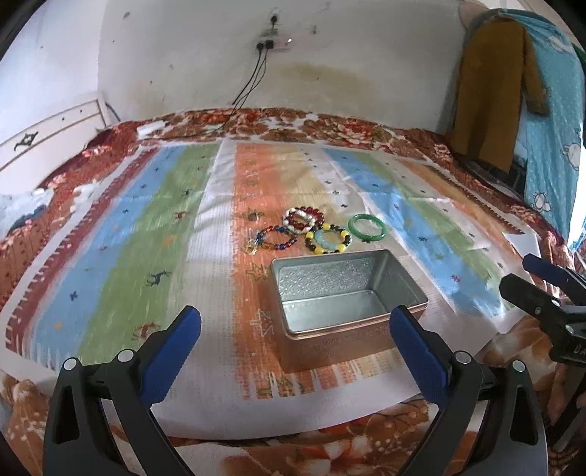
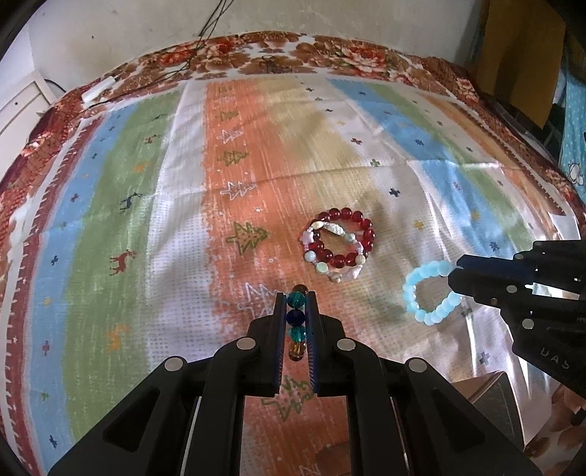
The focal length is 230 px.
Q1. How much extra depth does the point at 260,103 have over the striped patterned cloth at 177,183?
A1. ~13.6 centimeters.

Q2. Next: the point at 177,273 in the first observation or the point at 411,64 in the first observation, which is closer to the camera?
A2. The point at 177,273 in the first observation.

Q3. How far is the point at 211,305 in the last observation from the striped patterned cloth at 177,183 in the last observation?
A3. ~16.8 centimeters.

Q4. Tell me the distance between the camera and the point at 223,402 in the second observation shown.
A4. ~5.0 centimeters.

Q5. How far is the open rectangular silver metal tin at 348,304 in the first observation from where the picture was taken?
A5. ~26.8 centimeters.

